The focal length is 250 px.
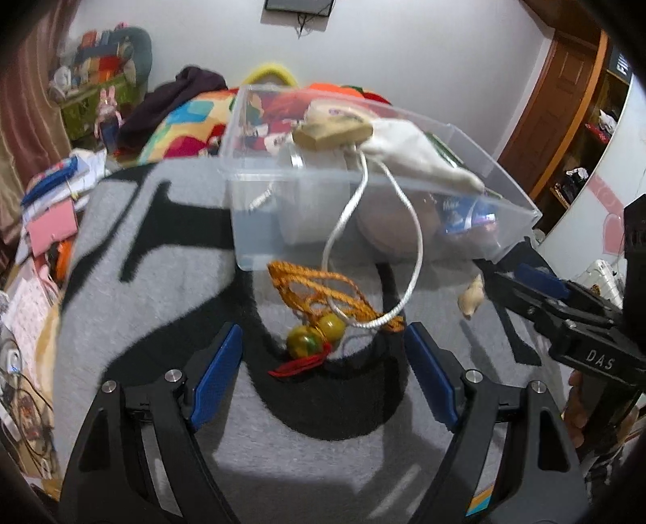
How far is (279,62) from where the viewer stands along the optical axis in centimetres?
121.3

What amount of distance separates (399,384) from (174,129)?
0.719 meters

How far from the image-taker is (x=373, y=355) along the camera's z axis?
0.429 feet

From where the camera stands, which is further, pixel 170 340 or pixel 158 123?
pixel 158 123

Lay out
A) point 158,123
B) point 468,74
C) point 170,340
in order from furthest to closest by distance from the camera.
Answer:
point 468,74 → point 158,123 → point 170,340

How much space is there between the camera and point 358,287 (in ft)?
0.522

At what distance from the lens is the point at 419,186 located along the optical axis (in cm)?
11.6

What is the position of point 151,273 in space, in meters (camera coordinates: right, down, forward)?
(-0.106, 0.009, 0.127)

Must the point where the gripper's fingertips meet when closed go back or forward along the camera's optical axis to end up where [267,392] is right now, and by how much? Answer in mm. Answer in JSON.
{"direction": "back", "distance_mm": 25}

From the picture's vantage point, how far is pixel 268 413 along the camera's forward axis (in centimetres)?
9.9

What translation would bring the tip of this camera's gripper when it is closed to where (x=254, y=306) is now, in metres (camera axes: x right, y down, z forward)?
(-0.038, -0.009, 0.003)

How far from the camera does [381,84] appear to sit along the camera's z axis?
4.650 ft

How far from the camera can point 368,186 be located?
0.109 m

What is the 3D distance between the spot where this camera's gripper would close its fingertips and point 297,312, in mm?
17

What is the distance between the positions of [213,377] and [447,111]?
7.375 ft

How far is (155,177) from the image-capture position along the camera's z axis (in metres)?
0.178

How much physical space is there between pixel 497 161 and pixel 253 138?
2609 mm

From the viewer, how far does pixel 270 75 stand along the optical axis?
1.276 m

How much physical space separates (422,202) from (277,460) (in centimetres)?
15.0

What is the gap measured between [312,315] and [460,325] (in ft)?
0.370

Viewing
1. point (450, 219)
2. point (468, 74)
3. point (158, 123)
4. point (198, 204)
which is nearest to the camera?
point (450, 219)

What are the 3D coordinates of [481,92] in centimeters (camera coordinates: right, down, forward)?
(133.9, -141.6, 141.1)

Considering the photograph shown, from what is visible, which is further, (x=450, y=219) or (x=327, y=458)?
(x=450, y=219)

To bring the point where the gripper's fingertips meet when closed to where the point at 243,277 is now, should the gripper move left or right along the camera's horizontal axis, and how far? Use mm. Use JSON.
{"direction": "left", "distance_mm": 48}

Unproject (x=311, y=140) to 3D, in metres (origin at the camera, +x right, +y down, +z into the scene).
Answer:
(-0.006, -0.058, 0.111)

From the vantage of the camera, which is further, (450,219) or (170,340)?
(450,219)

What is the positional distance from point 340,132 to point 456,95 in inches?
84.16
